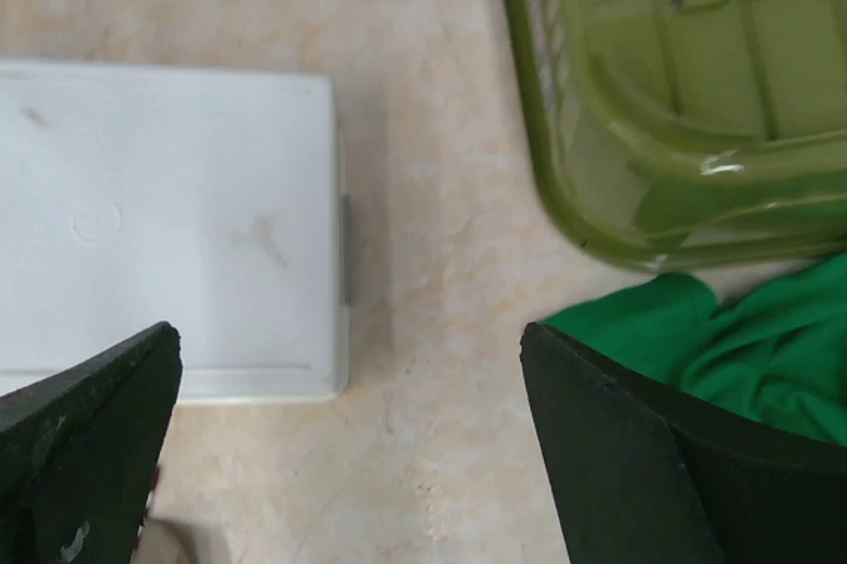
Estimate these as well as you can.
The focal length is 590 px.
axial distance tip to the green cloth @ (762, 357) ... 0.083 metres.
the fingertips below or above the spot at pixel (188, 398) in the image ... Above.
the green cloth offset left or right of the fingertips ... Right by 0.225 metres.
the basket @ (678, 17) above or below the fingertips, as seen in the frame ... Above.
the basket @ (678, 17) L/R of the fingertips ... Right.
